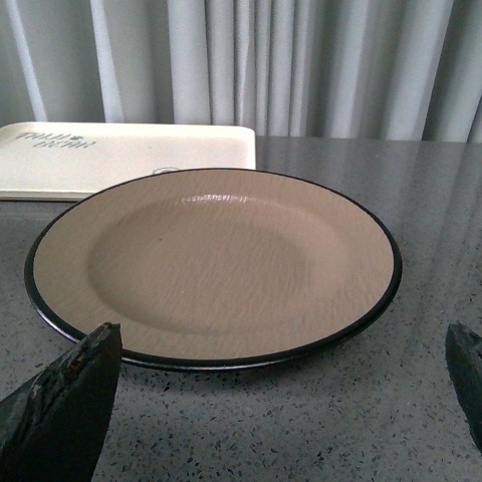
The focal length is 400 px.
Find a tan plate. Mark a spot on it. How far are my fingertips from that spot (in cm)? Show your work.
Where the fingertips would meet: pixel (273, 335), depth ≈ 10.0 cm
Tan plate: pixel (223, 268), depth ≈ 27.2 cm
Ahead = object depth - fingertip depth = 27.2 - 10.0 = 17.2 cm
Right of the fingertips ≈ -2.1 cm
Down from the fingertips ≈ -0.7 cm
Distance = √(ahead² + right² + down²) = √(17.2² + (-2.1)² + (-0.7)²) = 17.3 cm
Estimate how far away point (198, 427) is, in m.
0.188
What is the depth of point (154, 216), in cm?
30.8
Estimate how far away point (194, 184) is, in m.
0.333
